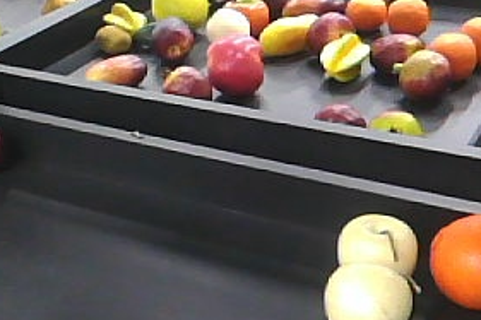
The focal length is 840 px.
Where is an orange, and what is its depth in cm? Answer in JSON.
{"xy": [480, 260], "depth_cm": 80.0}
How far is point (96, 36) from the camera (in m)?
1.531
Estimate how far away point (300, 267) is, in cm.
93.2
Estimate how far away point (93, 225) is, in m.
1.037
